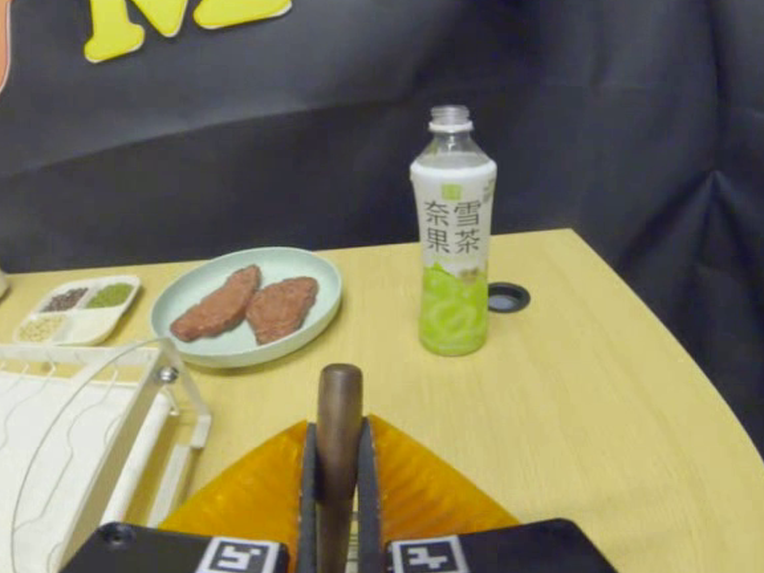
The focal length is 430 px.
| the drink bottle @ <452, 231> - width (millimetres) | 48 |
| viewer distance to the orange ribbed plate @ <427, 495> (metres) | 0.09 |
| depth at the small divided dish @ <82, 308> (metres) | 0.46 |
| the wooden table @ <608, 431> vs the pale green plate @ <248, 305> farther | pale green plate |
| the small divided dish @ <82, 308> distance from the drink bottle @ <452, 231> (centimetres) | 44 |
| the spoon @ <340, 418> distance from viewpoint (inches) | 5 |
